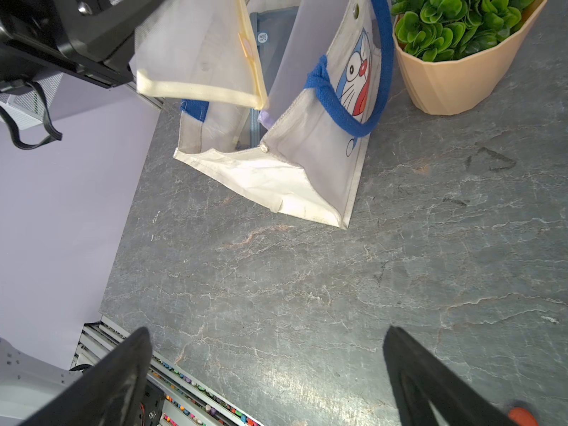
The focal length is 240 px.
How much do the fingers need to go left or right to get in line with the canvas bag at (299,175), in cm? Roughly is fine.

3 centimetres right

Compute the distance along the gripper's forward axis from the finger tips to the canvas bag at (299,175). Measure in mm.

193 millimetres

